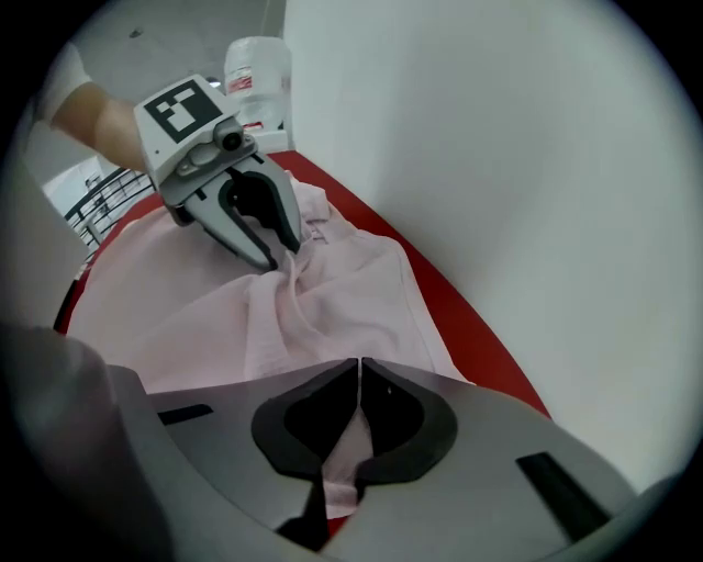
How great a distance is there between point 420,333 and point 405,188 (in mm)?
182

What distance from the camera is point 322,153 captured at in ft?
1.270

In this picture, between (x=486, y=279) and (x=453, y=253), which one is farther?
(x=453, y=253)

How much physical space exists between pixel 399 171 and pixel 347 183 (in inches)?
6.28

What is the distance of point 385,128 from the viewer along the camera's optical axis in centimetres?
18.7

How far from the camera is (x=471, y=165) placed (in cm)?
11.9

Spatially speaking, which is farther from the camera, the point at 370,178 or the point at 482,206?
the point at 370,178

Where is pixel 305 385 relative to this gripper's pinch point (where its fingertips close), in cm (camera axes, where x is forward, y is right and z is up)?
(-3.8, -1.8, 0.3)

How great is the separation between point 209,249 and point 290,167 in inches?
15.61

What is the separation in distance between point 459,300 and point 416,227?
107mm

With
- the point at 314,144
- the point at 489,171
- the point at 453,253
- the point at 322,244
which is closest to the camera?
the point at 489,171

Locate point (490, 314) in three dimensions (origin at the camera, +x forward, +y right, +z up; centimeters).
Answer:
(14.9, 14.1, -3.8)

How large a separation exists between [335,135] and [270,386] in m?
0.440

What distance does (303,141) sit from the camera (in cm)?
48.5

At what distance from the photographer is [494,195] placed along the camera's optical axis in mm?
113

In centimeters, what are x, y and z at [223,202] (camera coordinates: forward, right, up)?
(11.3, -11.7, 6.7)

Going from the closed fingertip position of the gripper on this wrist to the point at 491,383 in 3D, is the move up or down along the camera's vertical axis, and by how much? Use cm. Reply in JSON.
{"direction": "down", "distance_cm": 4.5}

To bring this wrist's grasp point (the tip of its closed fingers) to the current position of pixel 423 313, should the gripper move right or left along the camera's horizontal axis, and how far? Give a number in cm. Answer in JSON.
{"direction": "right", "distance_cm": 6.6}

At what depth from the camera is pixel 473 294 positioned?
0.163 metres

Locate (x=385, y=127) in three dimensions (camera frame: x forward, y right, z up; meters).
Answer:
(0.186, 0.037, 0.216)

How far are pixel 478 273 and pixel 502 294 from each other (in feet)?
0.107

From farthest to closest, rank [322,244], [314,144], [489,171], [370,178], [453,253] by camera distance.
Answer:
[314,144] → [370,178] → [322,244] → [453,253] → [489,171]

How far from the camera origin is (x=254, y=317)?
0.124 meters

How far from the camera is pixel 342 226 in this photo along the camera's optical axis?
21.9cm

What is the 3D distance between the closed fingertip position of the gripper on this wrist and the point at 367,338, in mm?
24

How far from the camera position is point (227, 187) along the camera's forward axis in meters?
0.114

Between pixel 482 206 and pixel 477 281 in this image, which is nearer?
pixel 482 206
